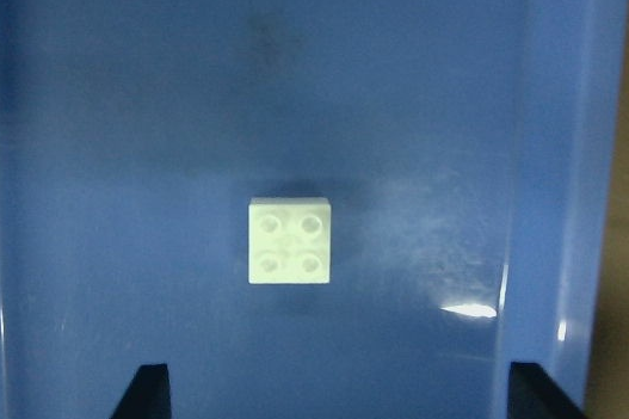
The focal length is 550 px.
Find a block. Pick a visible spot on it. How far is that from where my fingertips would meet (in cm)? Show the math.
Where the fingertips would meet: at (340, 370), depth ≈ 16.0 cm
Block: at (290, 228), depth ≈ 23.2 cm
Ahead = object depth - fingertip depth = 23.2 - 16.0 = 7.2 cm
Right of the fingertips ≈ -1.5 cm
Down from the fingertips ≈ -3.4 cm
Distance = sqrt(ahead^2 + right^2 + down^2) = sqrt(7.2^2 + (-1.5)^2 + (-3.4)^2) = 8.1 cm
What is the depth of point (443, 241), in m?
0.255
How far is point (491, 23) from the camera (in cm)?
24.1
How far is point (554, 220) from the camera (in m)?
0.223
